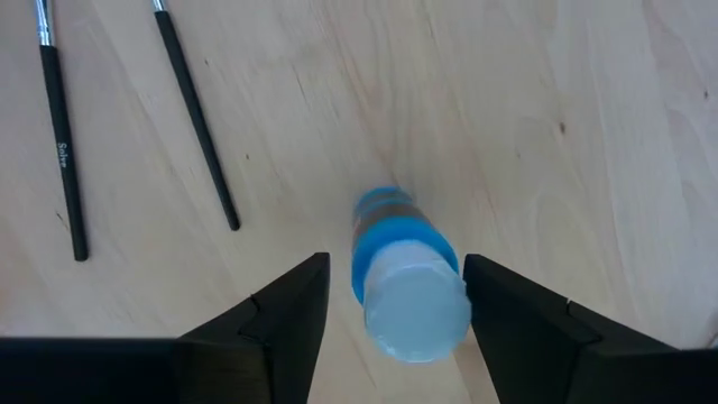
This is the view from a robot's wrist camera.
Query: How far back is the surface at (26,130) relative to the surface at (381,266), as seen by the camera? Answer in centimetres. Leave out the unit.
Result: 7.9
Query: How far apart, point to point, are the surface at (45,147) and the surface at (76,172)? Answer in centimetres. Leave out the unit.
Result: 1.8
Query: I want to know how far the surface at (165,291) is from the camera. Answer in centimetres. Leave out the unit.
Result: 19.3
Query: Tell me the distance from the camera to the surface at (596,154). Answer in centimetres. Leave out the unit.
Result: 18.0
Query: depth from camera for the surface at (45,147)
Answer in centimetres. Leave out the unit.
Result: 17.7
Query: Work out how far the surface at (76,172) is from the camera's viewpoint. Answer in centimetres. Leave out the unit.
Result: 17.9
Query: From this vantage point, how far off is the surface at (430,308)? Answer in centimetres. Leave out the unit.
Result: 8.8
